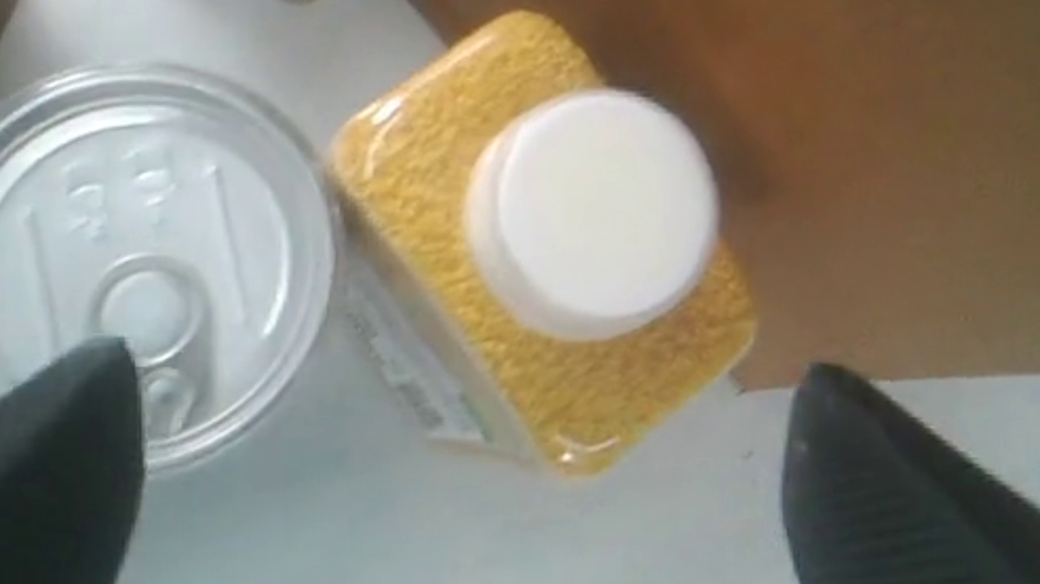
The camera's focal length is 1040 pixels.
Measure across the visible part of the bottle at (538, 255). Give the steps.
Real size ≈ 8.0 cm
Opposite edges: (404, 85), (665, 417)
Apparent size = √((665 − 404)² + (417 − 85)²) = 422 px
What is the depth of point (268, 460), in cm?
30.0
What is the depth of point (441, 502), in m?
0.306
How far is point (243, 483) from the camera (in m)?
0.297
